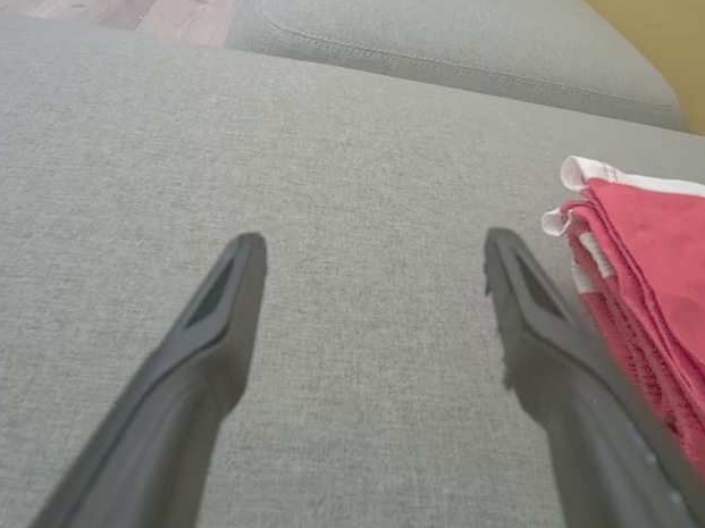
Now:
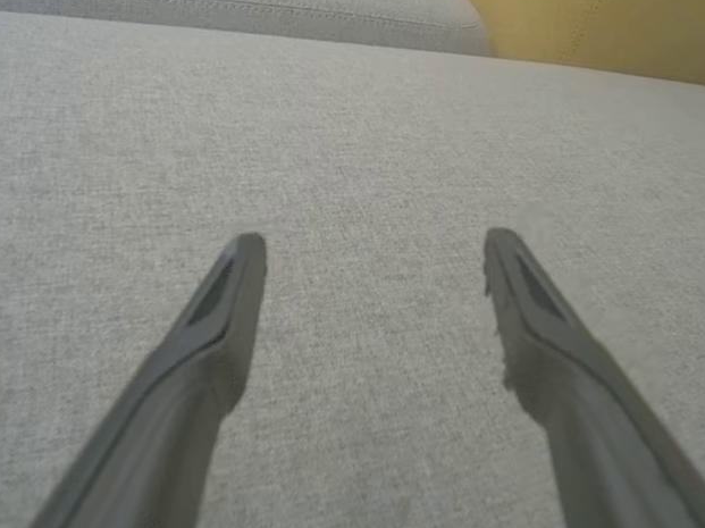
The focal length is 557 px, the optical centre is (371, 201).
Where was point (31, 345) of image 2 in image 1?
[410, 247]
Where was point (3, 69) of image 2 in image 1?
[358, 103]
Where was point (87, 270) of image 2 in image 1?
[430, 218]
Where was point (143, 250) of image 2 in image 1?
[456, 214]
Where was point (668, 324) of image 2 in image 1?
out of view
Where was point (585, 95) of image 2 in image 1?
out of view
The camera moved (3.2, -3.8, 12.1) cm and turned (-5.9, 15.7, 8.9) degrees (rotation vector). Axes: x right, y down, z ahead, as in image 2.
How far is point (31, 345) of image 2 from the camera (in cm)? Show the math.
Same point in image 1: (410, 247)
Lens distortion: small
Without the rotation = (410, 247) rotated by (5.9, -15.7, -8.9) degrees = (259, 195)
Disparity in x = 259 - 31 = 228 px
Pixels from centre = 259 - 371 = -112 px
Depth = (focal length * move right - pixels from centre * move ahead) / disparity = (557 * 3.2 - (-112) * 12.1) / 228 = (1782.4 - (-1355.2)) / 228 = 3137.6 / 228 = 13.8 cm
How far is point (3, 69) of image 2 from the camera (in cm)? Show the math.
Same point in image 1: (358, 103)
Lens distortion: small
Without the rotation = (358, 103) rotated by (5.9, -15.7, -8.9) degrees = (177, 52)
Disparity in x = 177 - 3 = 174 px
Pixels from centre = 177 - 371 = -194 px
Depth = (focal length * move right - pixels from centre * move ahead) / disparity = (557 * 3.2 - (-194) * 12.1) / 174 = (1782.4 - (-2347.4)) / 174 = 4129.8 / 174 = 23.7 cm
